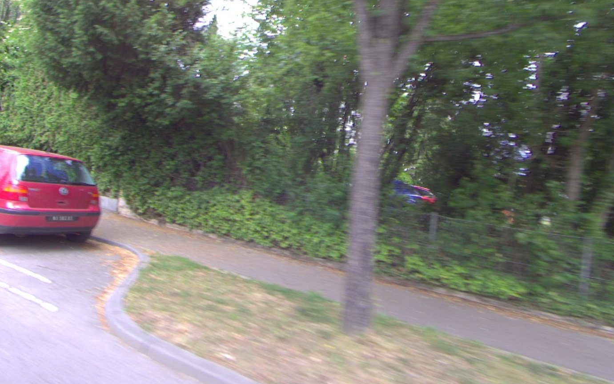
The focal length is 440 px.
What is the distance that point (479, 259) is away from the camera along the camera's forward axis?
6.88 metres

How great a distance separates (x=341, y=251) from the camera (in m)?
7.80

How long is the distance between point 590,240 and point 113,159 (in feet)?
31.8

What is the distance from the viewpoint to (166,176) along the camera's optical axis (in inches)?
391

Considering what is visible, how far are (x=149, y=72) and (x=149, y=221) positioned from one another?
346 cm

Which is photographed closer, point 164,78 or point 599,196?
point 599,196

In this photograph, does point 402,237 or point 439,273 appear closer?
point 439,273

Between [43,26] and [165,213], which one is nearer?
[43,26]

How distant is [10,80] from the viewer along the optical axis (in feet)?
41.6

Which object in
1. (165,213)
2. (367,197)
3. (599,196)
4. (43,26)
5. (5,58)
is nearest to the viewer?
(367,197)

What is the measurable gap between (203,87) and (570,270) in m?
6.68

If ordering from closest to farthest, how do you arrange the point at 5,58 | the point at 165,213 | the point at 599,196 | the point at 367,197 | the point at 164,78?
the point at 367,197
the point at 599,196
the point at 164,78
the point at 165,213
the point at 5,58

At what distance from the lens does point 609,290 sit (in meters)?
6.14

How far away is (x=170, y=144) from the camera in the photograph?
10.2m

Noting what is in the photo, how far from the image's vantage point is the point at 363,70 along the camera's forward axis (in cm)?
422

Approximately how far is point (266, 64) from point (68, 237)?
15.0 ft

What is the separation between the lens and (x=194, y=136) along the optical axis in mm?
9323

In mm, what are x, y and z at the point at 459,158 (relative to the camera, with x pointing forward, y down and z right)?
(9744, -707, 3326)

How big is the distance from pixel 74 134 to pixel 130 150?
5.97ft

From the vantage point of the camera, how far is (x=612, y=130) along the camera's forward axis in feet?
20.3

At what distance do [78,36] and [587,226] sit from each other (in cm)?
862

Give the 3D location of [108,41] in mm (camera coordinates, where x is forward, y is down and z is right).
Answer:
(7659, -2608, -3573)

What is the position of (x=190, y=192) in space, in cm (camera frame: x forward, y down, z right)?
(966, 1, -259)
